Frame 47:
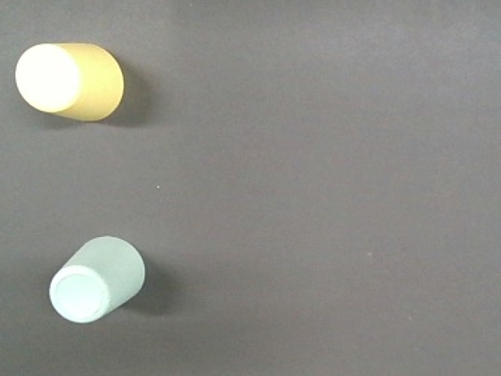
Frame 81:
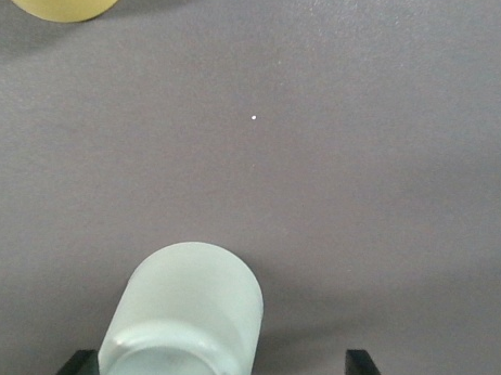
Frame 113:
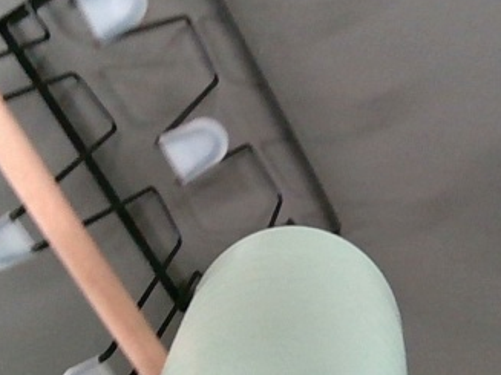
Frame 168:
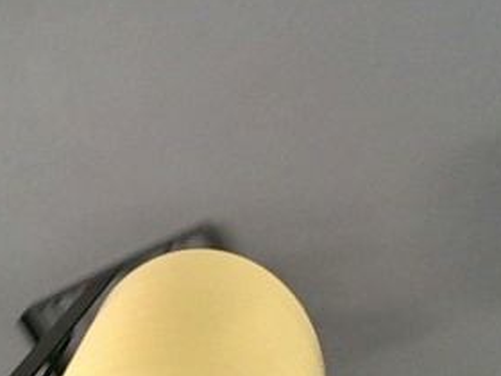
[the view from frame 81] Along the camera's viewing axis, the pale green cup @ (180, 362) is 136 mm out.
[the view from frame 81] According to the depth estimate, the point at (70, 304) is 224 mm from the camera.
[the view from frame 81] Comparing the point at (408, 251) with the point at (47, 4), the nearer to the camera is the point at (47, 4).
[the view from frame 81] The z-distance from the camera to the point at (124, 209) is 219 mm.
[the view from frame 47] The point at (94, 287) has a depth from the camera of 500 mm.
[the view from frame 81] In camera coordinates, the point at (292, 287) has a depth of 228 mm.
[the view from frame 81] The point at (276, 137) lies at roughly 218 mm from the camera.
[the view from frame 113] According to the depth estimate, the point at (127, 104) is 398 mm from the camera.
